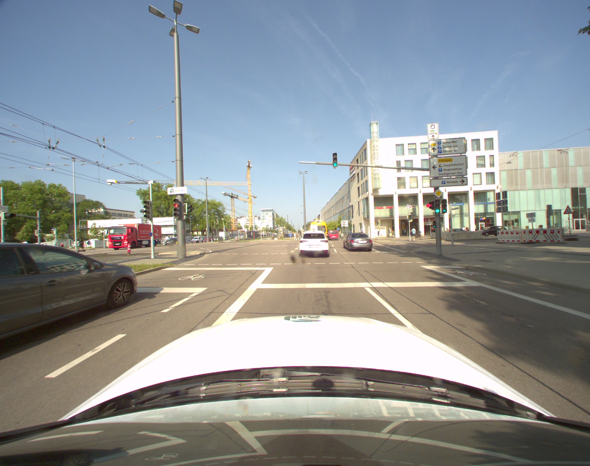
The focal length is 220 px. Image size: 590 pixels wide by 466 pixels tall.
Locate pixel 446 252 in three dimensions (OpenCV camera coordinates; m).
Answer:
(9.20, 1.29, 13.73)

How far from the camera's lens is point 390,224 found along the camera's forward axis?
175ft

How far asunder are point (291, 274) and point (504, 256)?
36.1ft

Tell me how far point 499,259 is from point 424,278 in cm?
616

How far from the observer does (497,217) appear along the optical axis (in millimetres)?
45385

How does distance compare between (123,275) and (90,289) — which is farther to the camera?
(123,275)

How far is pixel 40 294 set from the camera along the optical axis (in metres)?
3.23

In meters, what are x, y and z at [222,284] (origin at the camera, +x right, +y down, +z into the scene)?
(-2.34, 1.58, 6.70)

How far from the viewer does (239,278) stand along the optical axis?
24.4 feet

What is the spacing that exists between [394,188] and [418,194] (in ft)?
16.8

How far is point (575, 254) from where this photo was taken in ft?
33.4

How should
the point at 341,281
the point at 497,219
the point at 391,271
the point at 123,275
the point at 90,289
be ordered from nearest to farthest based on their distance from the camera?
the point at 90,289, the point at 123,275, the point at 341,281, the point at 391,271, the point at 497,219

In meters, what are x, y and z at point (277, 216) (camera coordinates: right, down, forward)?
(-5.33, -3.79, 54.83)

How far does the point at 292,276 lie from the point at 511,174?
63.2 meters

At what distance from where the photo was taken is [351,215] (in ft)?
211

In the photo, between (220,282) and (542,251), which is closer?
(220,282)

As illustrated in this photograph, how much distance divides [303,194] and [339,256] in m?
36.4

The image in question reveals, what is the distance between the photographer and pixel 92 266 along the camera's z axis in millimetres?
3988

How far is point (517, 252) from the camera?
11.8 meters

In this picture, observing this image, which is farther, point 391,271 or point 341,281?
point 391,271

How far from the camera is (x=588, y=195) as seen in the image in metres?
46.8

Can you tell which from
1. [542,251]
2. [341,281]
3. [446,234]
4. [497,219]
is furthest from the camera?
[497,219]

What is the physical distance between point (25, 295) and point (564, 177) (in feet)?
249
